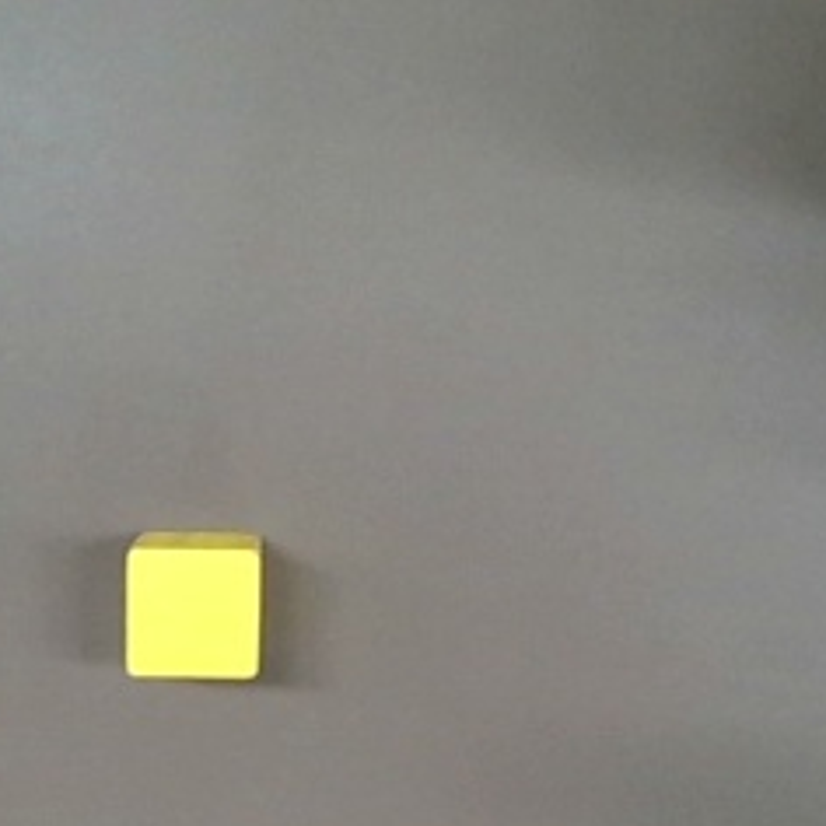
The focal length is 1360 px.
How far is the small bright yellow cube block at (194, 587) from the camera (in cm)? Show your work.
Actual size ~ 5.4 cm
Opposite edges: (194, 533), (194, 677)
Size in pixels = 677 - 533 = 144 px
Depth = focal length * actual size / size in pixels = 1360 * 5.4 / 144 = 51.0 cm
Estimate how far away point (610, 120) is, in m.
0.52
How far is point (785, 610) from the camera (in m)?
0.55
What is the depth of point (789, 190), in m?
0.52
